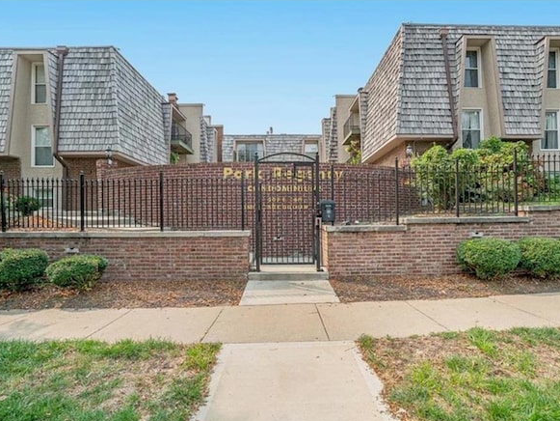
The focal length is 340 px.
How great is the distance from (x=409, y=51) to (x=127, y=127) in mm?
11735

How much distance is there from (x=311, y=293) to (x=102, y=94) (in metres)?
12.8

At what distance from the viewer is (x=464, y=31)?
1337 centimetres

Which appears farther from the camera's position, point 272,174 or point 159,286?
point 272,174

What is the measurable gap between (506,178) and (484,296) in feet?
12.7

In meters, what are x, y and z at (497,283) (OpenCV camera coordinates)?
(4.21, 1.41, 6.46)

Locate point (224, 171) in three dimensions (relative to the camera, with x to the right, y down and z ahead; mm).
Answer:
(-1568, -1098, 9631)

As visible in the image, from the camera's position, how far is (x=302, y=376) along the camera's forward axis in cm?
326

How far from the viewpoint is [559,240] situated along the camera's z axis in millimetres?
6836

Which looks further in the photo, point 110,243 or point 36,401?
point 110,243

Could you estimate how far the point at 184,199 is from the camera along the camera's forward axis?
937 cm

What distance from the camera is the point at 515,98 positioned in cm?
1269

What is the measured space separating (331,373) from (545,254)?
5.44 m

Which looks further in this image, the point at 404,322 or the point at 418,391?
the point at 404,322

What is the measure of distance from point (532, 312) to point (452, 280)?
1.82m

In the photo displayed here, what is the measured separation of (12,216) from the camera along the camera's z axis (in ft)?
29.5

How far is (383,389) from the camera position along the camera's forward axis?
9.82ft

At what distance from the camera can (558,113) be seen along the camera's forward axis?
44.8 feet

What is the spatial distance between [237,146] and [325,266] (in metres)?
22.4

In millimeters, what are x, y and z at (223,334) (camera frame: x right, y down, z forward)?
(-732, 1602, 4400)

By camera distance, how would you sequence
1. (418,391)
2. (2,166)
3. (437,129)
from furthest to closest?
(2,166)
(437,129)
(418,391)

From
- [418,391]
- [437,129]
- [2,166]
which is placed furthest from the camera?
[2,166]

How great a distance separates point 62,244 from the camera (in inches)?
288
